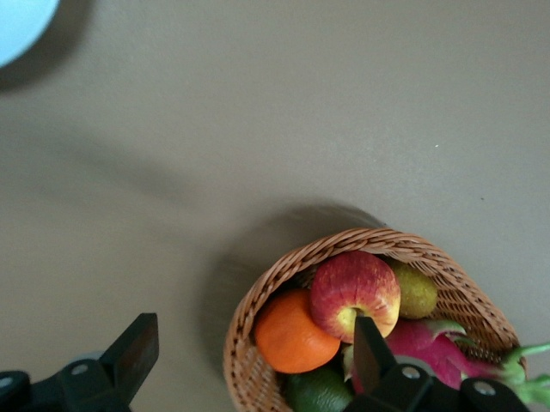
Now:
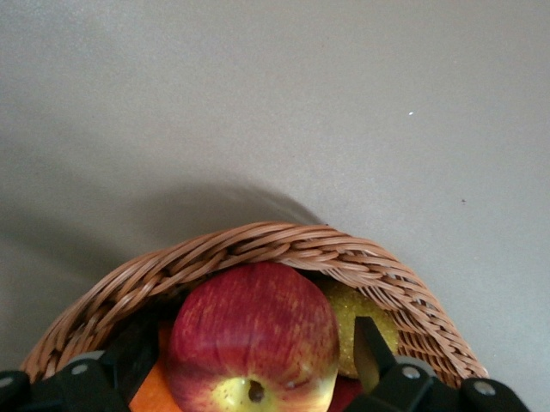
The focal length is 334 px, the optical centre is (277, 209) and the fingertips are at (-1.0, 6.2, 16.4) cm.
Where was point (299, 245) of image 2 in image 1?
[372, 240]
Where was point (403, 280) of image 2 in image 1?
[437, 256]
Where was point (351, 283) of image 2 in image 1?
[404, 260]
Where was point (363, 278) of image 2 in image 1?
[411, 256]
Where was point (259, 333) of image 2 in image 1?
[360, 283]
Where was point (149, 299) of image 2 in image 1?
[297, 273]
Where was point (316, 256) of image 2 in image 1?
[382, 245]
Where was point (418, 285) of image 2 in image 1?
[447, 258]
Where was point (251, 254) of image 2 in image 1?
[347, 247]
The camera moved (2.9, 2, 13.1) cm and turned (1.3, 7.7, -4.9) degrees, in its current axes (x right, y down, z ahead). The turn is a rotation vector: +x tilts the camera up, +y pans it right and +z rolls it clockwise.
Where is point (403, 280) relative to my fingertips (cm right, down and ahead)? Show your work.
Same point in image 1: (437, 256)
Lens distortion: small
Without the rotation = (437, 256) rotated by (-1.3, -7.7, 4.9) degrees = (381, 272)
Parallax in x = 381 − 403 = -22 px
Pixels from centre = 381 − 277 = 104 px
Depth = (focal length × move right − pixels from centre × move ahead) / parallax = (334 × 2.9 − 104 × 13.1) / (-22) = (968.6 − 1362.4) / (-22) = -393.8 / (-22) = 17.9 cm
Right of the camera = (x − centre x) × depth / focal length = (403 − 277) × 17.9 / 334 = 6.8 cm
Down from the camera = (y − centre y) × depth / focal length = (280 − 209) × 17.9 / 334 = 3.8 cm
Offset = (right, down, depth) − fingertips = (6.8, 3.8, 17.9) − (-1.0, 6.2, 16.4) = (7.8, -2.4, 1.5) cm
Would closing now pinch that exact spot? no
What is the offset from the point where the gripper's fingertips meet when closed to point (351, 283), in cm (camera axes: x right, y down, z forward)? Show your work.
Same point in image 1: (404, 260)
Lens distortion: small
Without the rotation = (404, 260) rotated by (-1.3, -7.7, 4.9) degrees = (350, 274)
Parallax in y = 274 − 283 = -9 px, too small to triangulate
Depth by eye ≈ 18.3 cm
Right of the camera = (x − centre x) × depth / focal length = (351 − 277) × 18.3 / 334 = 4.1 cm
Down from the camera = (y − centre y) × depth / focal length = (283 − 209) × 18.3 / 334 = 4.1 cm
Offset = (right, down, depth) − fingertips = (4.1, 4.1, 18.3) − (-1.0, 6.2, 16.4) = (5.1, -2.1, 1.9) cm
Would closing now pinch that exact spot? no
